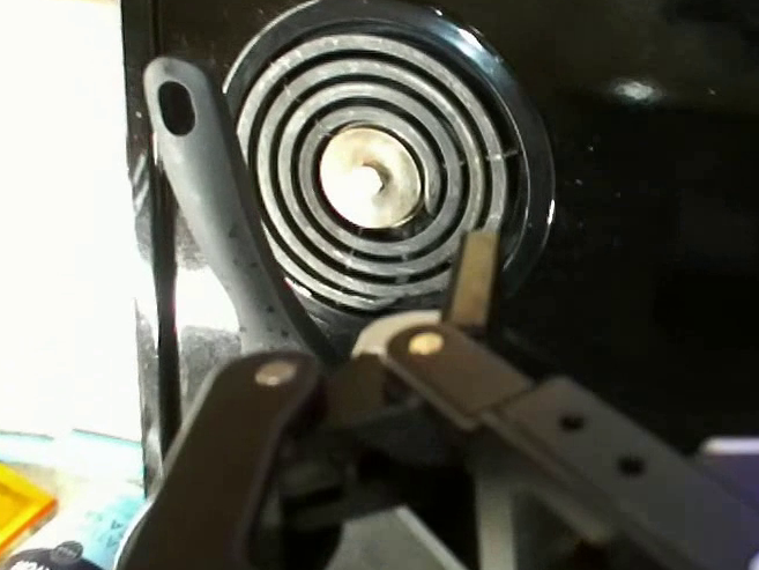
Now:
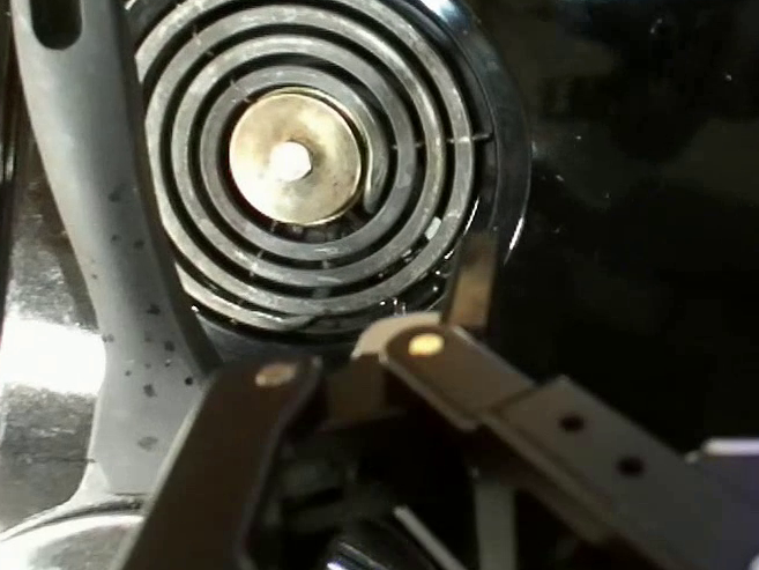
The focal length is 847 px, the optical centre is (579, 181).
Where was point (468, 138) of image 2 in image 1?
[500, 155]
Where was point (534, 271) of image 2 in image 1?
[565, 258]
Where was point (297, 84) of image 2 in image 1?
[365, 120]
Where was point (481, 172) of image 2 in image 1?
[515, 181]
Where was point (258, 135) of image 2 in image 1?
[339, 162]
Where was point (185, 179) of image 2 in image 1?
[291, 197]
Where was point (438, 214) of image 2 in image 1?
[483, 216]
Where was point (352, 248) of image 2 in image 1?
[420, 245]
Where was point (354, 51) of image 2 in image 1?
[405, 92]
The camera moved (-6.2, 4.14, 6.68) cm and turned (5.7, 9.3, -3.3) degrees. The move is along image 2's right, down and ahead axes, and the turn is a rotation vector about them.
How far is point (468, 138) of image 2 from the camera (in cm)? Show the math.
Match in image 1: (500, 155)
Lens distortion: small
Corrected for the turn = (500, 155) rotated by (-5.7, -9.3, 3.3) degrees = (357, 231)
Shift in x = 357 − 468 = -111 px
Pixels from centre = 357 − 579 = -222 px
Depth = (focal length × move right − pixels from centre × move ahead) / shift = (847 × (-6.2) − (-222) × 6.68) / (-111) = (-5251.4 − (-1482.96)) / (-111) = -3768.44 / (-111) = 33.9 cm
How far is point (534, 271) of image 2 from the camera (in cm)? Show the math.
Match in image 1: (565, 258)
Lens distortion: small
Corrected for the turn = (565, 258) rotated by (-5.7, -9.3, 3.3) degrees = (418, 341)
Shift in x = 418 − 534 = -116 px
Pixels from centre = 418 − 579 = -161 px
Depth = (focal length × move right − pixels from centre × move ahead) / shift = (847 × (-6.2) − (-161) × 6.68) / (-116) = (-5251.4 − (-1075.48)) / (-116) = -4175.92 / (-116) = 36.0 cm
